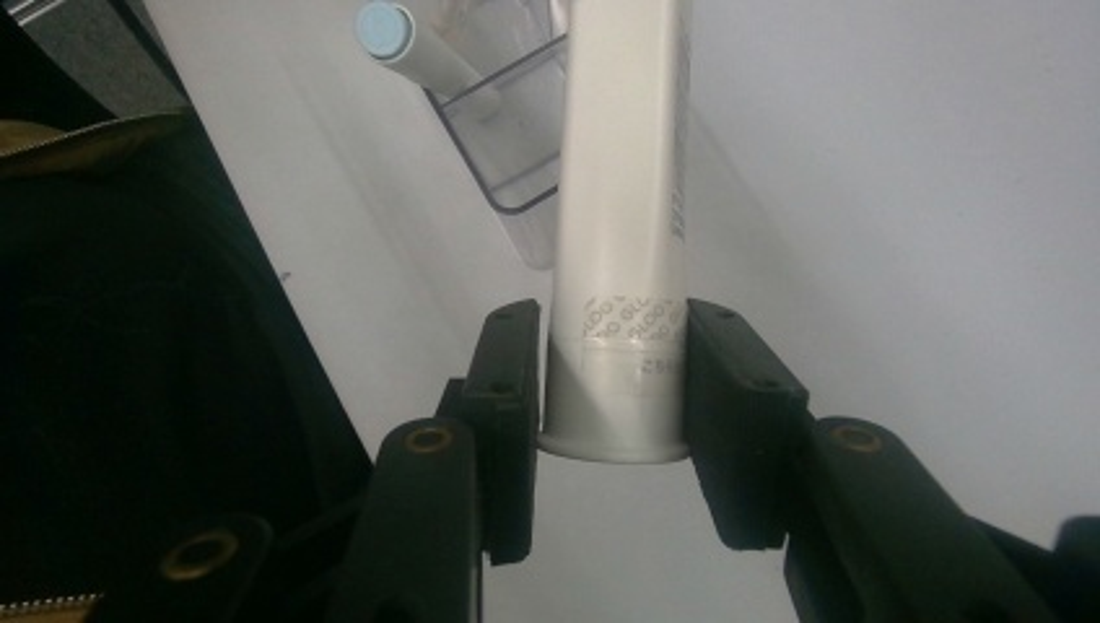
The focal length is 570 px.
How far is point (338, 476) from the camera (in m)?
0.245
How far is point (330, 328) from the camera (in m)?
0.249
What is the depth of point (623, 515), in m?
0.232
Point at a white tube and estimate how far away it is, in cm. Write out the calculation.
Location: (621, 305)
Endpoints: (557, 230), (682, 231)
Size in pixels = √((682 − 557)² + (231 − 230)²) = 125 px
True size ≈ 2.0 cm
Distance = focal length × true size ÷ size in pixels = 570 × 2.0 ÷ 125 = 9.1 cm
